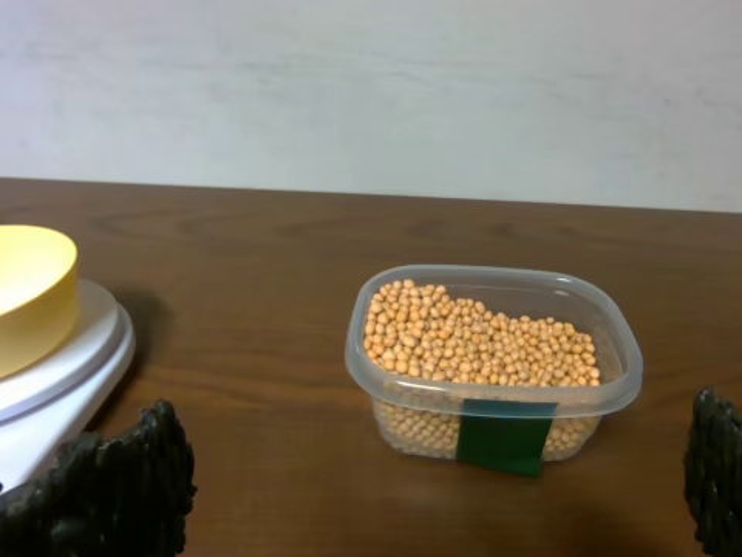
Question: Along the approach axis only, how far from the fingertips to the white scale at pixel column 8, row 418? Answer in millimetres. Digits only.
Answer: 136

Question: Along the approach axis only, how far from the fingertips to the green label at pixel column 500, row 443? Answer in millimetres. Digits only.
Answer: 138

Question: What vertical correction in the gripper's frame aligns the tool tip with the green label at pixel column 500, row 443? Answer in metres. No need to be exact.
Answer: down: 0.12

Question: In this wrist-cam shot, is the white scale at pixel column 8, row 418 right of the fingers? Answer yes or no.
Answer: No

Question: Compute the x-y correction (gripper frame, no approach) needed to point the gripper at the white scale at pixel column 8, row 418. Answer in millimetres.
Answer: left: 225 / down: 108

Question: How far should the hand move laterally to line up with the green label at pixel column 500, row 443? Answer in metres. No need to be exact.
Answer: right: 0.04

